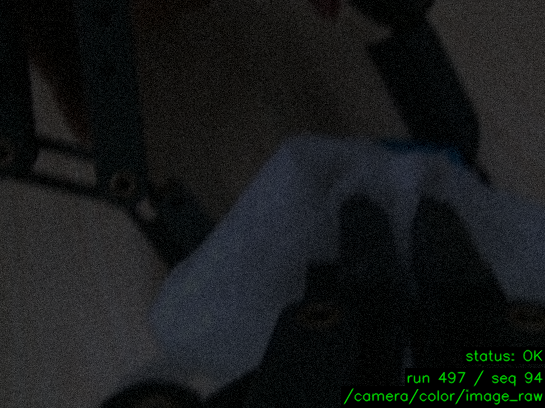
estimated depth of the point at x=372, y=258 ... 3 inches
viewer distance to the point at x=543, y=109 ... 7 inches
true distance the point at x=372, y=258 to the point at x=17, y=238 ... 5 inches
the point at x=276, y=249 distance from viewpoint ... 4 inches
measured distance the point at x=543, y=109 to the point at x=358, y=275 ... 5 inches
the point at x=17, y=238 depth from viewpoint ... 6 inches
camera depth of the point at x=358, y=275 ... 3 inches
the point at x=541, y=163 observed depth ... 6 inches
